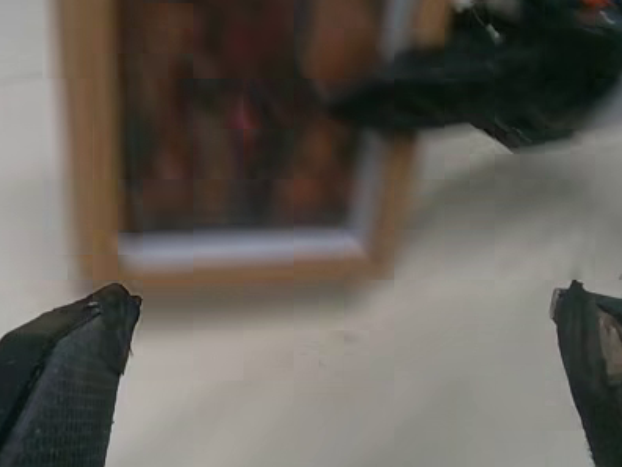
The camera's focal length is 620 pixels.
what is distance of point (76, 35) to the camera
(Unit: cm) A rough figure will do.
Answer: 17 centimeters
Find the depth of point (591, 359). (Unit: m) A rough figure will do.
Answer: 0.09 meters
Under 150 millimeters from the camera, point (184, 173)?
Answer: nope
